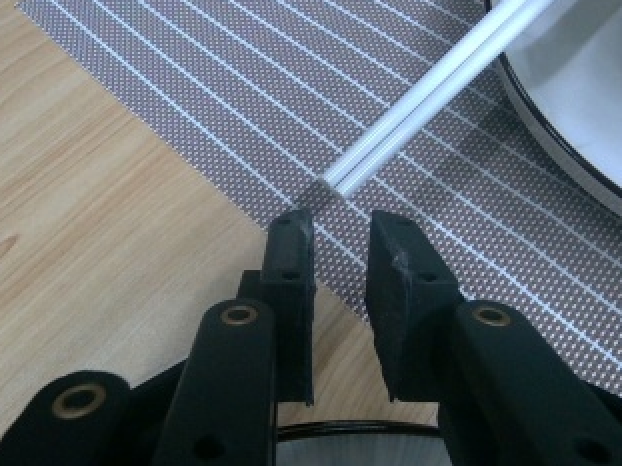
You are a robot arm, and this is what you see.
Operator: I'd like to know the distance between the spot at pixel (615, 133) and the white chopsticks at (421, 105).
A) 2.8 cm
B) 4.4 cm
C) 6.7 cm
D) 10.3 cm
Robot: C
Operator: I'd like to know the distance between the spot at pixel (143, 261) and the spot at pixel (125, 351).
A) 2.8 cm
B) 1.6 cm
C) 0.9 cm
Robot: A
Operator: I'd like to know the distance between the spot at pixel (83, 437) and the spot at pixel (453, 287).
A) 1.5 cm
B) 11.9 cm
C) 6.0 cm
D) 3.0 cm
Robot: C
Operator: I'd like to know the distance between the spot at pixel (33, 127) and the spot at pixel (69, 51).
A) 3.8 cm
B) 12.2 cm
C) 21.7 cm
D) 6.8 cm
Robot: A
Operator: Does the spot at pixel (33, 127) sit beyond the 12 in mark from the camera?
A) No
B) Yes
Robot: A
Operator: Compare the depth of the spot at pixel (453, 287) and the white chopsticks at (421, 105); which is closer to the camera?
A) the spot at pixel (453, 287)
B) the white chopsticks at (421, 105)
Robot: A
